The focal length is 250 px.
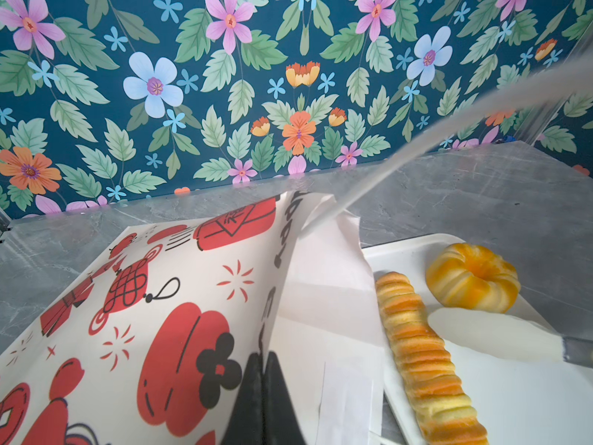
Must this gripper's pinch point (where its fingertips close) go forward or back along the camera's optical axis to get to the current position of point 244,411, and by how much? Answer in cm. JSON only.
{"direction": "back", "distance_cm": 3.2}

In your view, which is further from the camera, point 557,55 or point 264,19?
point 557,55

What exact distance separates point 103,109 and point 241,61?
234 millimetres

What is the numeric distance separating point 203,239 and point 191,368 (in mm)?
68

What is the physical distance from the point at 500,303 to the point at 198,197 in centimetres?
46.3

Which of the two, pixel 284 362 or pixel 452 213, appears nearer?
pixel 284 362

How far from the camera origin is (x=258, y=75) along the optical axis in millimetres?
420

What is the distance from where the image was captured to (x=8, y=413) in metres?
0.122

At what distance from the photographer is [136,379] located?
0.366 feet

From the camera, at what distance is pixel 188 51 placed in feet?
1.200

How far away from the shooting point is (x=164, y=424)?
9.9 cm

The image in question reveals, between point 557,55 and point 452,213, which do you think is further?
point 557,55

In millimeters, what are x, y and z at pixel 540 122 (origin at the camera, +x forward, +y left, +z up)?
(682, -579, 223)

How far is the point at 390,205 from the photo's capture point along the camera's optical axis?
48.2 cm

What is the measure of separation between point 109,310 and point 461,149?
2.555ft

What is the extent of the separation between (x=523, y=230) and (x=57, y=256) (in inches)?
29.83

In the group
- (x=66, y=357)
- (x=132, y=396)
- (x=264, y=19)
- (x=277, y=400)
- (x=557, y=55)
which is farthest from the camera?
(x=557, y=55)

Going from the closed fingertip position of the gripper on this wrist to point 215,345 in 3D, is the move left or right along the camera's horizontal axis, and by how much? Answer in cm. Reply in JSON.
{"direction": "left", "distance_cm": 2.6}

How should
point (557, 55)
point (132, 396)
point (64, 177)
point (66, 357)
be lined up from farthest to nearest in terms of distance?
point (557, 55) > point (64, 177) > point (66, 357) > point (132, 396)

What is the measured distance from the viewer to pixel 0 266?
32.6cm

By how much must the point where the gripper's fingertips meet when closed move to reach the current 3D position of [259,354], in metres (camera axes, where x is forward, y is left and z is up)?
(-0.004, 0.001, 0.007)

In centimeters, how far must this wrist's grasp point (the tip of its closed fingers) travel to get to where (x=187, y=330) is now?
5.0

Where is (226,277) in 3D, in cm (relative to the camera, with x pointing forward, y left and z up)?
(13.1, 3.9, -2.8)

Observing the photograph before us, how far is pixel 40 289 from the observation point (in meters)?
0.308

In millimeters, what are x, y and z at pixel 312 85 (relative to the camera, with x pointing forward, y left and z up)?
(462, -26, 232)

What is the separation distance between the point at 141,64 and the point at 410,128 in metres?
0.544

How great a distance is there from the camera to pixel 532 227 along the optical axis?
0.465m
